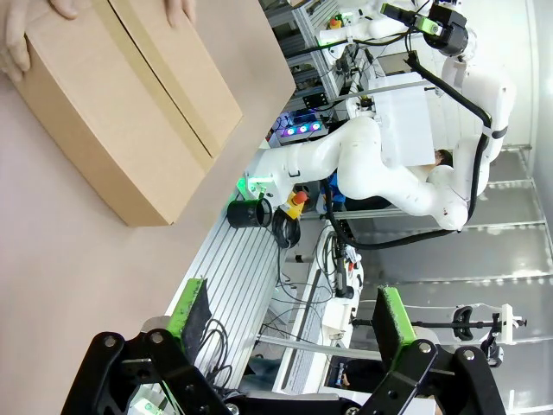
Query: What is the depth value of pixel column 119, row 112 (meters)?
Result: 0.319 m.
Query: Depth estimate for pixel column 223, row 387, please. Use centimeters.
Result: 76.7 cm.
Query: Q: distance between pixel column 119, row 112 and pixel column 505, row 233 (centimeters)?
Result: 333.4 cm.
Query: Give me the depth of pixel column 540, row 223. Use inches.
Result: 94.2 in.
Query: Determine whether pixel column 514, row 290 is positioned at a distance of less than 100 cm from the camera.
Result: No.
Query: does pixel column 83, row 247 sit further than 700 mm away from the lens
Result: No.
